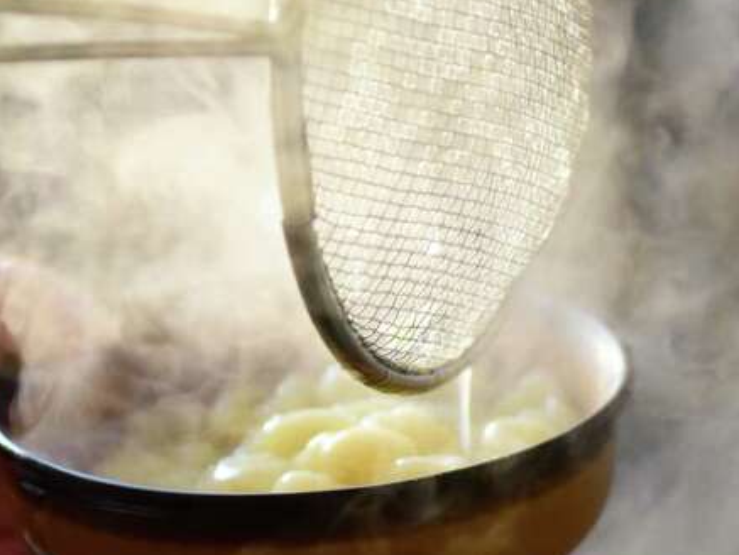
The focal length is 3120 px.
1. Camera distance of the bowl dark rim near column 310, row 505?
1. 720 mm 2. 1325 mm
1.
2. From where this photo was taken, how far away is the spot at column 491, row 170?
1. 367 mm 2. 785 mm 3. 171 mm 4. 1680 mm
2.
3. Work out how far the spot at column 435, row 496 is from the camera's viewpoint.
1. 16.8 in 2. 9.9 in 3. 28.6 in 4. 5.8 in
3.
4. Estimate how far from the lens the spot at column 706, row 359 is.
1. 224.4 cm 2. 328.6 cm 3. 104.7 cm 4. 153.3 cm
3.
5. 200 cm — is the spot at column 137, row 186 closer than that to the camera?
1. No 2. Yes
2.
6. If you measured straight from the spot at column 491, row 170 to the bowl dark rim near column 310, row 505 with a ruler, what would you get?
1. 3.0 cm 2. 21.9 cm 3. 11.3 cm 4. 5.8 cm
3.
